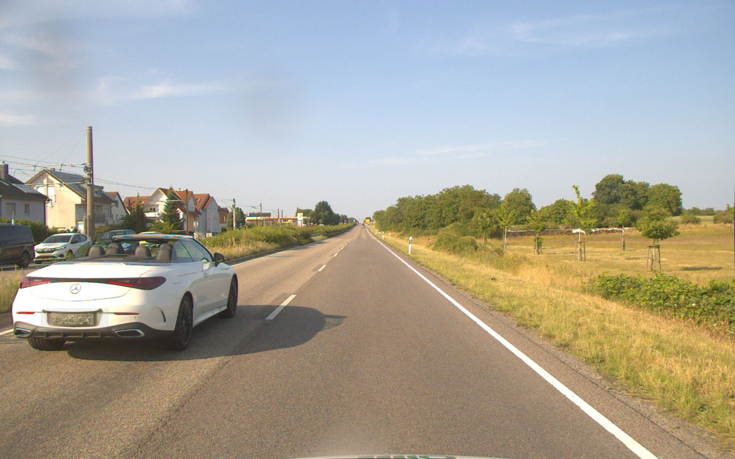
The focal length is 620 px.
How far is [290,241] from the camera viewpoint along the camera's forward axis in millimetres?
49147

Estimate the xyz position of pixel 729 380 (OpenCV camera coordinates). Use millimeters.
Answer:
(3743, 1549, 6501)

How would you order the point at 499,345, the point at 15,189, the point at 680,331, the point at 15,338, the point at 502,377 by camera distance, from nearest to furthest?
the point at 15,338 → the point at 502,377 → the point at 499,345 → the point at 680,331 → the point at 15,189

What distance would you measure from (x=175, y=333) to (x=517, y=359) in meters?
4.12

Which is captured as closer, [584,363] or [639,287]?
[584,363]

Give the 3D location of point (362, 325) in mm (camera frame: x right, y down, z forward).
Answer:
(-181, 1521, 9892)

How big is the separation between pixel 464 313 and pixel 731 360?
498cm

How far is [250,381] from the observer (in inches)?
248

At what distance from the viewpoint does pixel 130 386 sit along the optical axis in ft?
19.7

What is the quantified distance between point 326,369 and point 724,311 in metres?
9.21

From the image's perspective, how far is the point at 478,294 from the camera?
15.2 meters

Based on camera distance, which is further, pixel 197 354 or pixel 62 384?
pixel 197 354

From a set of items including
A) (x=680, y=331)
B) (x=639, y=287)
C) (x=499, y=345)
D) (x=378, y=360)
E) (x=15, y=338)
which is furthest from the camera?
(x=639, y=287)

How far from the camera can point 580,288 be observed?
749 inches

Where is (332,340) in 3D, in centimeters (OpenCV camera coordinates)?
(-56, 150, 844)

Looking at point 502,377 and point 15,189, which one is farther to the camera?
point 15,189

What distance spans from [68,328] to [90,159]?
50.5 m

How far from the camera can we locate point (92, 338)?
5647mm

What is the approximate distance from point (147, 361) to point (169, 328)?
0.81 meters

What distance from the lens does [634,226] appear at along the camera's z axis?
34.2 meters

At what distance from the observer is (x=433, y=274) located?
22.1 metres

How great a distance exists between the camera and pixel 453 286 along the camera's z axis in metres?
17.8

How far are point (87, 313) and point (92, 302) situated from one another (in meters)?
0.10
